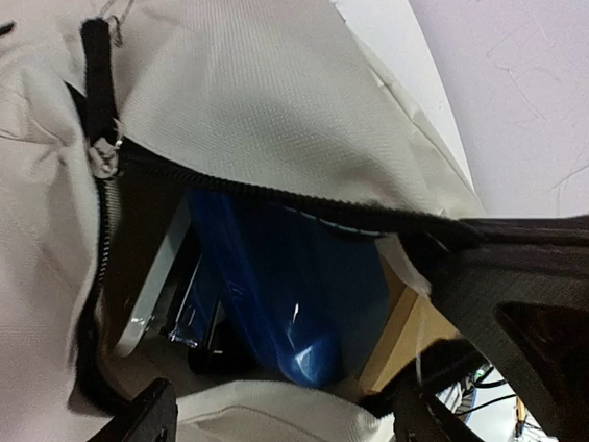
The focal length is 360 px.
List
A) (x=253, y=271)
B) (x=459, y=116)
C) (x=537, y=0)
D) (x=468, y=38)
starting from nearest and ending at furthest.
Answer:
(x=253, y=271) < (x=537, y=0) < (x=468, y=38) < (x=459, y=116)

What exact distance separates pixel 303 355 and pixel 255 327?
0.066 ft

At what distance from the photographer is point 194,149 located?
86 millimetres

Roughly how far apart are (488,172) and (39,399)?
639 mm

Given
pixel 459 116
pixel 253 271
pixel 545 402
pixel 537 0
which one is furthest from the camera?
pixel 459 116

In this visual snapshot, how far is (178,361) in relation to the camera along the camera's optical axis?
14.0cm

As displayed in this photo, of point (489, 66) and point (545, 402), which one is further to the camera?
point (489, 66)

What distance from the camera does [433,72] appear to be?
1.581 ft

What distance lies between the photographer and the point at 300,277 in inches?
4.89

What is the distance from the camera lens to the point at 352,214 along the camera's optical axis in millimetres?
72

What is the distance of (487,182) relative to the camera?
55.4 cm

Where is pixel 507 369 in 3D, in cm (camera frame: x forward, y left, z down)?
(7.3, -5.3, 3.7)

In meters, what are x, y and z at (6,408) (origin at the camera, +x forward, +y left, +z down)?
(0.100, 0.120, 0.079)

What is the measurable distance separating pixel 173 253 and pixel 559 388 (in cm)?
14.3

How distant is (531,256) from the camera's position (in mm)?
61

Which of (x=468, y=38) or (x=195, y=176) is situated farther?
(x=468, y=38)

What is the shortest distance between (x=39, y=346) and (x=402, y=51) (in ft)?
1.56

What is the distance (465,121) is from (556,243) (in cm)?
54.7

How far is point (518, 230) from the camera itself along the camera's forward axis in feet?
0.22

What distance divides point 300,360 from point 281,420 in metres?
0.03

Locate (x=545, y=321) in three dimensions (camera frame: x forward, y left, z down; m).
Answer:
(0.070, -0.062, 0.025)

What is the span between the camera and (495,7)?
416 millimetres

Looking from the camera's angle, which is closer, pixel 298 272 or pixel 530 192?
pixel 298 272
